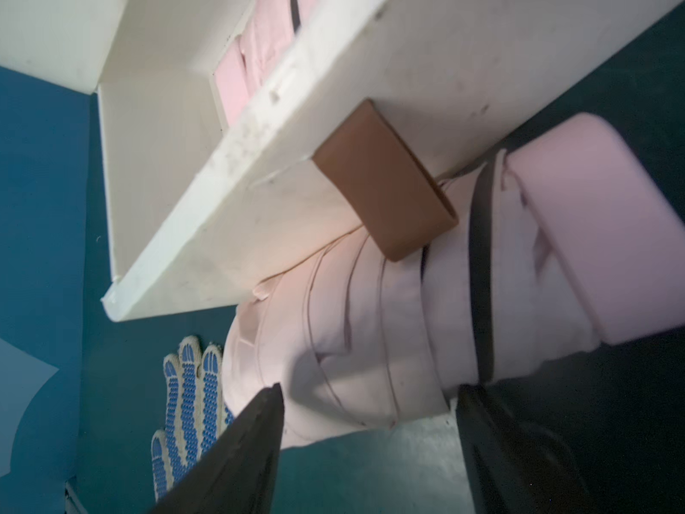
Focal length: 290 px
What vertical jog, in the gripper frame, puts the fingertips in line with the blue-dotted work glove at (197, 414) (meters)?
0.118 down
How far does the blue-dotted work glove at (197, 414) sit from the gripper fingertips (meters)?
0.191
